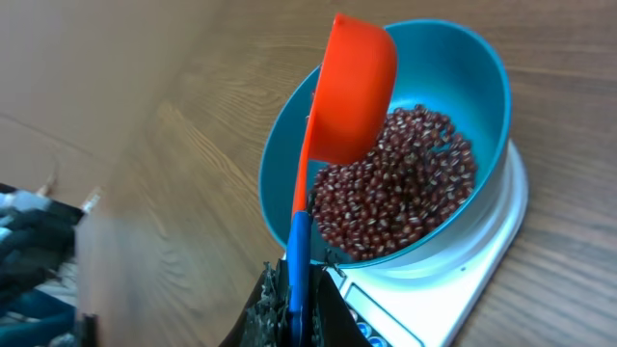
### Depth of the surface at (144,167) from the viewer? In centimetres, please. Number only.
71.0

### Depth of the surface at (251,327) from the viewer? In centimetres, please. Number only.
6.0

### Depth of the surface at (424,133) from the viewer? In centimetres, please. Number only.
23.1

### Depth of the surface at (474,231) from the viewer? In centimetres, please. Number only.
18.5

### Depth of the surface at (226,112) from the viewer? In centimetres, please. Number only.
56.6

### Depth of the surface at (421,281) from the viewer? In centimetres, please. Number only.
20.8

